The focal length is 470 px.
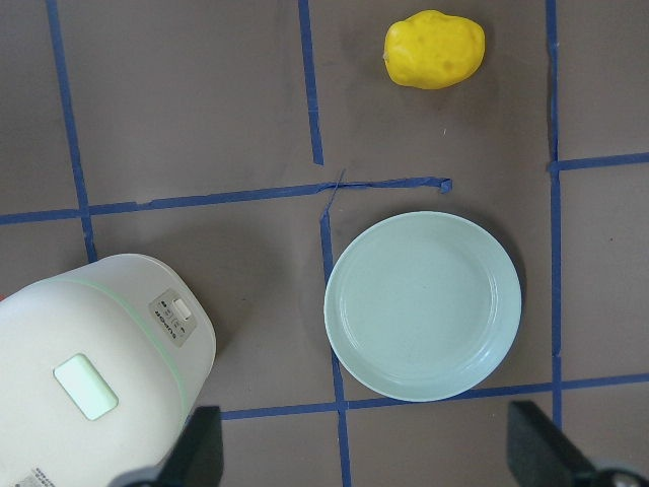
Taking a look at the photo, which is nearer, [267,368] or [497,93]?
[497,93]

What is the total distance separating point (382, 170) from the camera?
47.7cm

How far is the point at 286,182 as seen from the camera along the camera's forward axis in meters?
0.479

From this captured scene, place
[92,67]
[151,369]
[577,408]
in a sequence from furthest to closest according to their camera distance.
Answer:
[577,408] > [92,67] > [151,369]

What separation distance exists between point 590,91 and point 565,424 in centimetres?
35.9

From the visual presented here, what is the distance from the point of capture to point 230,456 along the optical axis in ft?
1.732

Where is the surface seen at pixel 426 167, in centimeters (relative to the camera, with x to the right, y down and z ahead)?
(9.7, -7.4, 47.7)

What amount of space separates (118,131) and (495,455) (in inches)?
21.07

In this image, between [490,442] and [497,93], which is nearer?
[497,93]

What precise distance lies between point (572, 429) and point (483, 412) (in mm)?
104

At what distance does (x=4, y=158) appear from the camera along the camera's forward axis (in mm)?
473

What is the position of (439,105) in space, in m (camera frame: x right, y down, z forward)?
(0.108, -0.135, 0.466)

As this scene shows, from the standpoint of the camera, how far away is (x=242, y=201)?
48.2cm

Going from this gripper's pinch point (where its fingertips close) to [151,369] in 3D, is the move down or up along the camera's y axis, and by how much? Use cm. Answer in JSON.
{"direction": "down", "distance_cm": 3.2}

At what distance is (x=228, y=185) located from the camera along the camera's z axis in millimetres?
479

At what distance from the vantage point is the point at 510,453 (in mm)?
145

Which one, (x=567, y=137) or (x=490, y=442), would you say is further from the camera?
(x=490, y=442)

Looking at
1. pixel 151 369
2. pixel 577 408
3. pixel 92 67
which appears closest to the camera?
pixel 151 369

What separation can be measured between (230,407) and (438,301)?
10.06 inches

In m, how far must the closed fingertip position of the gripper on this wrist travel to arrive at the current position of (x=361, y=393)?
0.373

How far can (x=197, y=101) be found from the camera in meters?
0.465

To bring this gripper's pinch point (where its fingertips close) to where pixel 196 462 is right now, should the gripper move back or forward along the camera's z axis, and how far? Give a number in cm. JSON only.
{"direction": "back", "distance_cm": 4.1}

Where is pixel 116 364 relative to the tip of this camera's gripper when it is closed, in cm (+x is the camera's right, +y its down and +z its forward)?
(-15.8, 2.5, 16.1)

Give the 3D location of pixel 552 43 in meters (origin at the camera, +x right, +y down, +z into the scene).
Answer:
(0.217, -0.193, 0.457)

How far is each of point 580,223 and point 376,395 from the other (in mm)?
282

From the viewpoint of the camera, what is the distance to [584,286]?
0.497 m

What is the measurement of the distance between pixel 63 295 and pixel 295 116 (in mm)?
264
